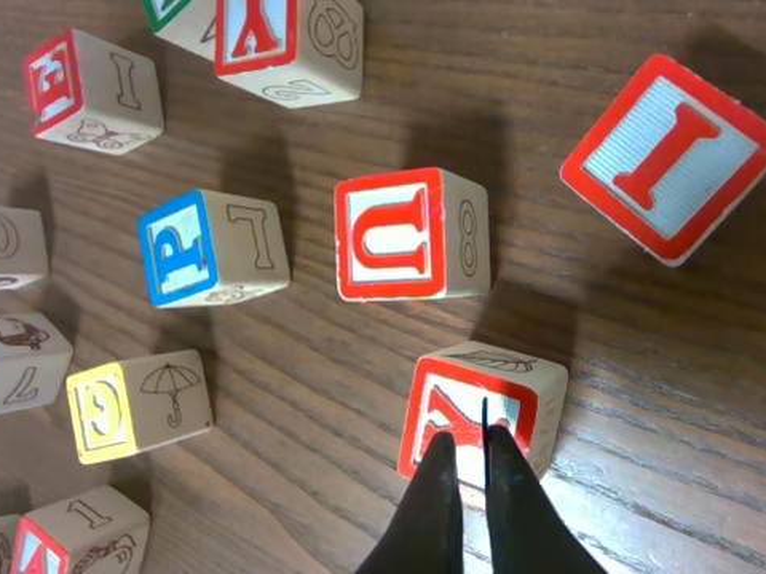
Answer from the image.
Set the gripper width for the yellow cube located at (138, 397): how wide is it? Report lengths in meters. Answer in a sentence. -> A gripper closing on the yellow cube located at (138, 397) needs an opening of about 0.029 meters.
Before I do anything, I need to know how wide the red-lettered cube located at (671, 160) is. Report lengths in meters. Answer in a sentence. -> The red-lettered cube located at (671, 160) is approximately 0.030 meters in width.
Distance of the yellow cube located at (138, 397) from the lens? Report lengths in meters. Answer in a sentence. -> Measured from the camera, the yellow cube located at (138, 397) is 0.166 meters away.
